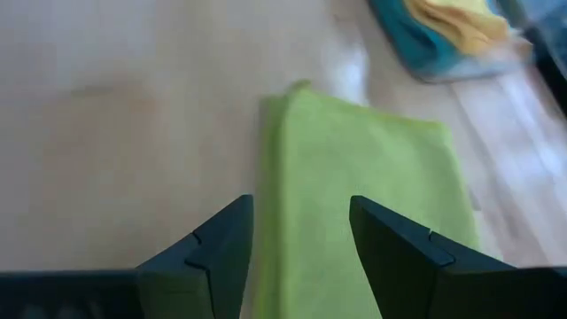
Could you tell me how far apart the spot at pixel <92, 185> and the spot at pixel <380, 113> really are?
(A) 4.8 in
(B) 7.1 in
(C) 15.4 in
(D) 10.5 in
B
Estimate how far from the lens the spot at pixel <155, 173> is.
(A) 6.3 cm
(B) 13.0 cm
B
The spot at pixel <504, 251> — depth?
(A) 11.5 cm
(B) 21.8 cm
B
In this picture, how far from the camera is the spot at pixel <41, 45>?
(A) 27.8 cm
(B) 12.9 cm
B
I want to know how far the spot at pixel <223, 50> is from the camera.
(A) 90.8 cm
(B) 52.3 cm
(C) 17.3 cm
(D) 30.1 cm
C
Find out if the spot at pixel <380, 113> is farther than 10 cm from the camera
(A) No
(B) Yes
B
